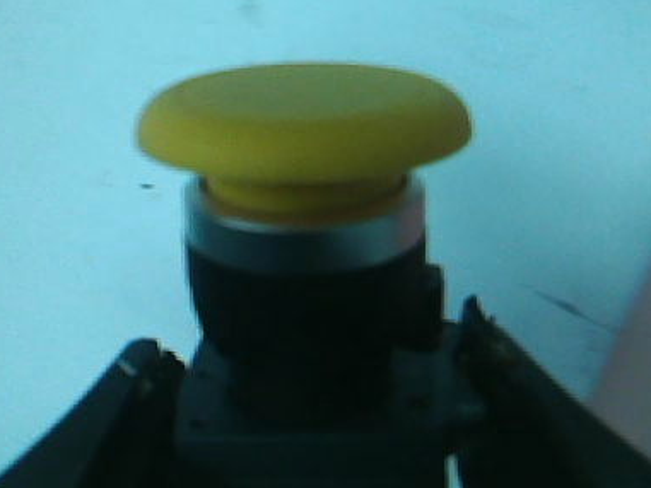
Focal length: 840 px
<question>Tell me the distance between point (x=542, y=459) and point (x=94, y=94).
(A) 0.247 m
(B) 0.520 m
(C) 2.293 m
(D) 1.092 m</question>
<answer>A</answer>
<question>Tell me how far it is between point (x=89, y=166) and point (x=183, y=33).
(A) 0.018 m
(B) 0.039 m
(C) 0.026 m
(D) 0.059 m</question>
<answer>D</answer>
<question>Work out whether point (x=479, y=200) or point (x=542, y=459) is the more distant one.
(A) point (x=542, y=459)
(B) point (x=479, y=200)</question>
<answer>B</answer>
